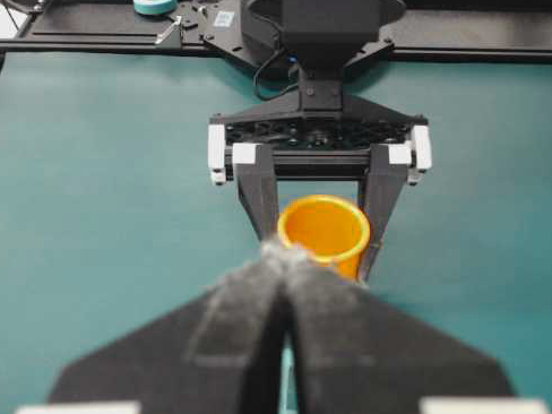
Q: For this photo, is the tape roll near (153, 1) or the surface at (508, 354) closer to the camera?
A: The surface at (508, 354) is closer.
Q: Camera-to-surface at (106, 16) range? No need to be exact.
A: Maybe 62 cm.
Q: Along the viewing direction, how far away is the surface at (9, 372)? No need to be exact.
A: It's about 33 cm away.
Q: Does the surface at (22, 59) lie beyond 88 cm of the camera? Yes or no?
A: No
